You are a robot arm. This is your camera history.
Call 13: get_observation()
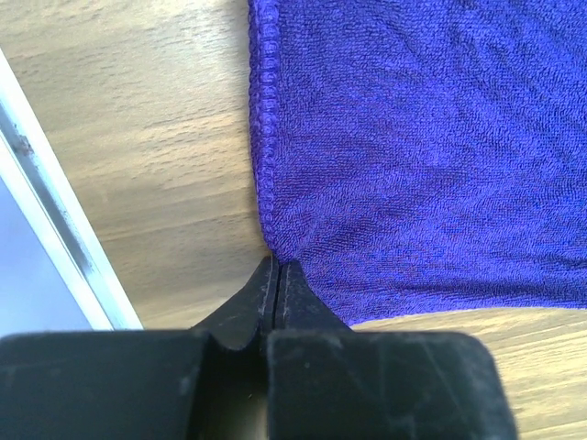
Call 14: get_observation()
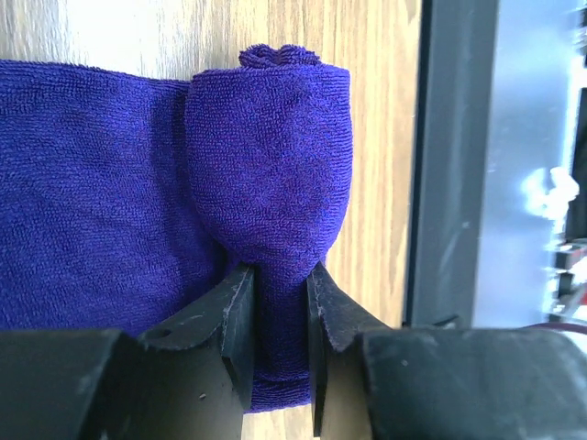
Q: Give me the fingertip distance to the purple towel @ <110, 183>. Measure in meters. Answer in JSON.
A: {"estimate_m": 0.071}
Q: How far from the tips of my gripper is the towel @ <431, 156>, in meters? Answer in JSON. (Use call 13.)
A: {"estimate_m": 0.072}
